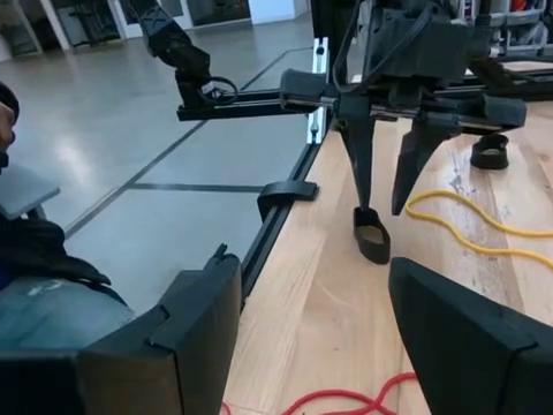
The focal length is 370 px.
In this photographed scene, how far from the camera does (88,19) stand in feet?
18.77

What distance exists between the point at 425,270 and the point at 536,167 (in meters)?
0.35

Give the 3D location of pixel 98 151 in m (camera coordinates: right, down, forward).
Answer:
(-1.444, -0.453, 3.019)

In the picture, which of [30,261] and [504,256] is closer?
[504,256]

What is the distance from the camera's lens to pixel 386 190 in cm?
37.3

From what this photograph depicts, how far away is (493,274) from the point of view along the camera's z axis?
10.33 inches

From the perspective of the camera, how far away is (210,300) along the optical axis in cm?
7.6

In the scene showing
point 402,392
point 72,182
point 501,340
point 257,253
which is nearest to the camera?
point 501,340

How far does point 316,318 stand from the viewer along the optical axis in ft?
0.85

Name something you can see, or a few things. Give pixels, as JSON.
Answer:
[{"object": "band", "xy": [371, 241]}]

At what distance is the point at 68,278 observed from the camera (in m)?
0.63

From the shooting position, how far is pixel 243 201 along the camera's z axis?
78.60 inches

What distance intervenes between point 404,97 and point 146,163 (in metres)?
2.61

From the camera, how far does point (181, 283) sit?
0.23 metres

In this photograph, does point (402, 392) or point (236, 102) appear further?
point (236, 102)

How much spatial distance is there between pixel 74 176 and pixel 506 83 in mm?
2807

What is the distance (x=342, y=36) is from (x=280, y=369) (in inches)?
17.67

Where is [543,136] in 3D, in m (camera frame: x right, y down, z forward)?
(0.295, -0.078, 0.408)
